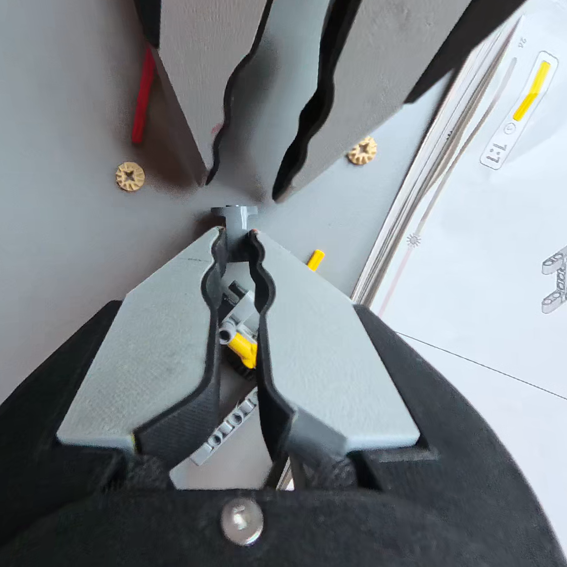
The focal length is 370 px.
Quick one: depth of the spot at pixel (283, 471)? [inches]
Maybe 7.5 inches.
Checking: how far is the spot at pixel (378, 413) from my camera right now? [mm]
Depth: 72 millimeters.
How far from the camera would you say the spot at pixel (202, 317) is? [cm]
Maybe 9.0 centimeters.
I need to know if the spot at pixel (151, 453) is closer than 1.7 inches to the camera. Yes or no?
No
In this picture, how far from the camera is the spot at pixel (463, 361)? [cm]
Roughly 19.1 centimeters from the viewpoint.
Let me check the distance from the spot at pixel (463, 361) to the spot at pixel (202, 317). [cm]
The distance is about 14.8 centimeters.
